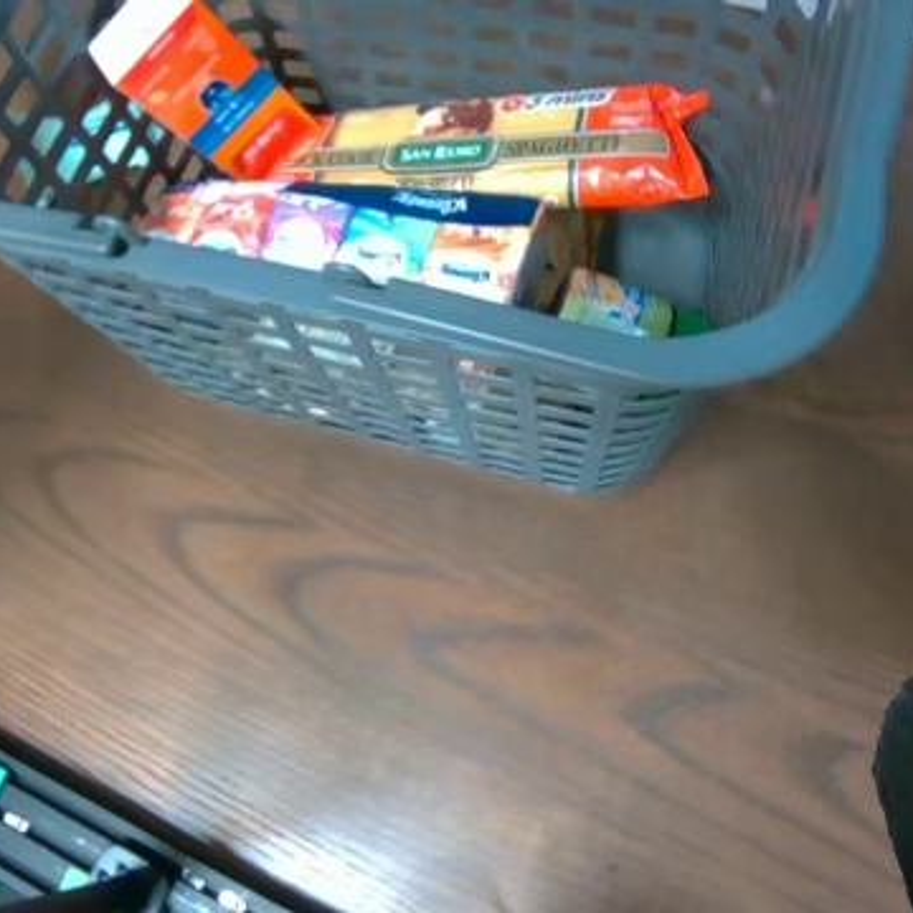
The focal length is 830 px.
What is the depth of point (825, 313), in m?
0.258
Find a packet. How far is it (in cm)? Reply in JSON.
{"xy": [584, 148], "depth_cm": 47.5}
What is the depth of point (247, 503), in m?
0.570
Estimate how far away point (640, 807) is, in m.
0.465
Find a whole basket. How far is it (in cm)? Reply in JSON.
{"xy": [533, 396], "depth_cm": 35.2}
